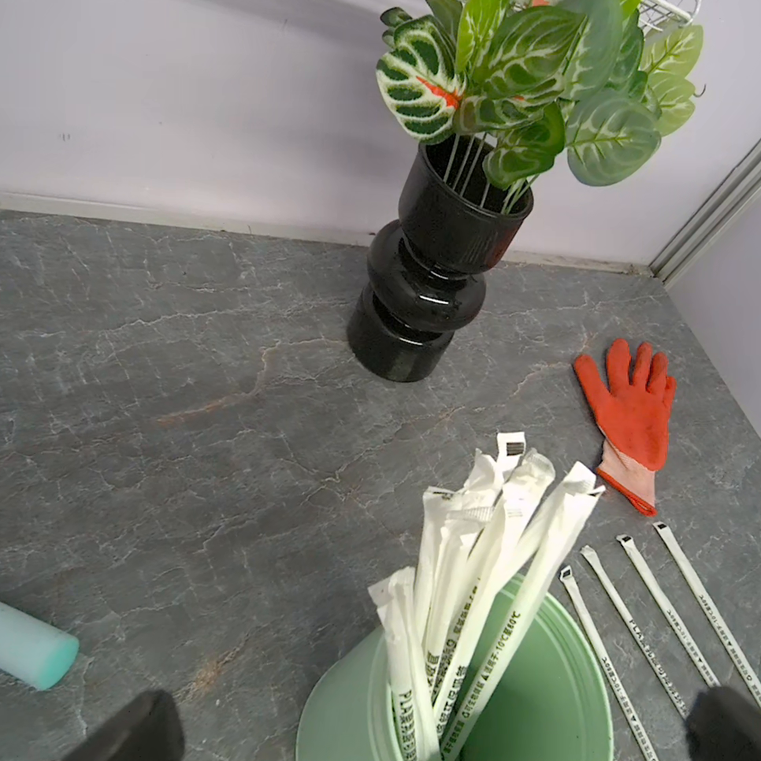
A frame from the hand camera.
Where's the mint-green cup at (562, 699) relative to the claw, left or right? Tell me briefly.

My answer: right.

How far forward of the tool tip is the mint-green cup at (562, 699), along the tool axis? Tell me briefly.

About 0.09 m, forward only.

